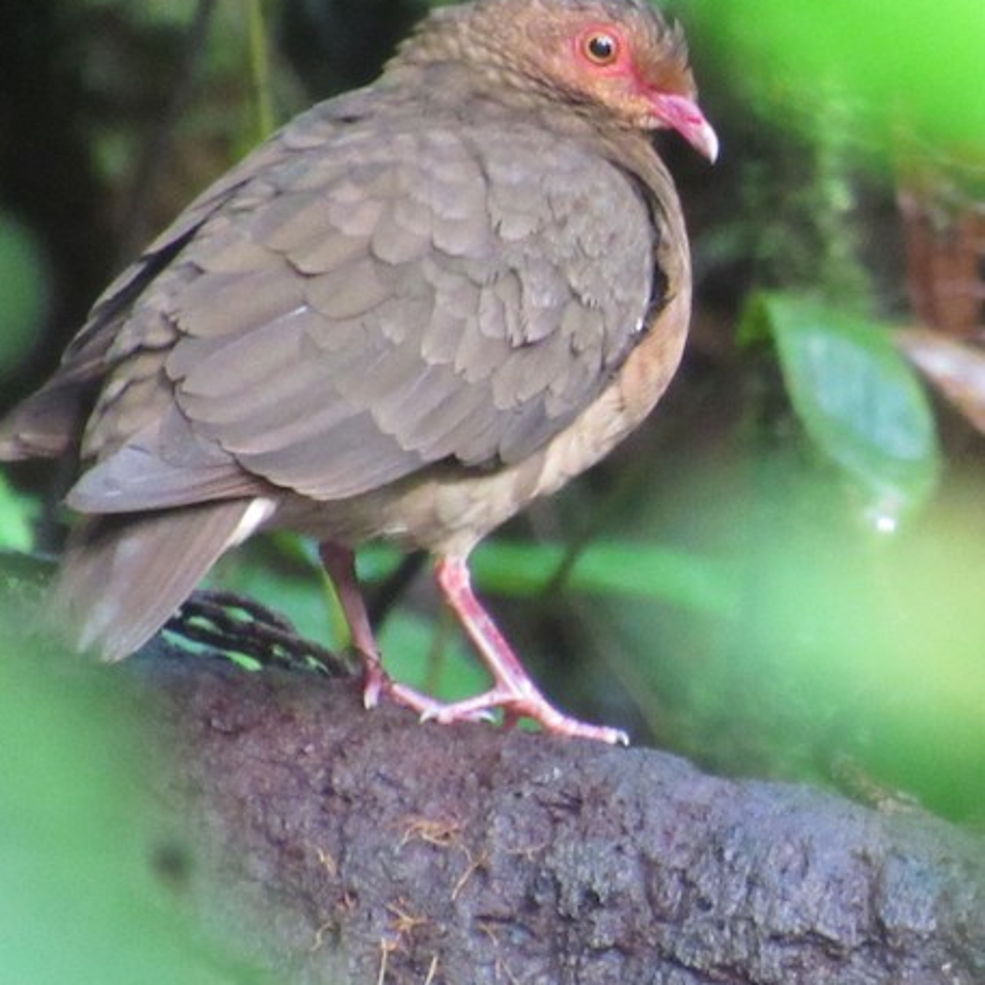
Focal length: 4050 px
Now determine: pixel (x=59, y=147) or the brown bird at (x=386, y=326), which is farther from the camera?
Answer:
Pixel (x=59, y=147).
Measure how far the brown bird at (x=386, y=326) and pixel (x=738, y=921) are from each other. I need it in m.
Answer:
0.168 m.
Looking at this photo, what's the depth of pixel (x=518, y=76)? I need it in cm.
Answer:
108.2 cm.
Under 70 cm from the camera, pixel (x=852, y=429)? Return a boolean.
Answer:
False
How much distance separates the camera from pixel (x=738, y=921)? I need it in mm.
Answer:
880 mm.
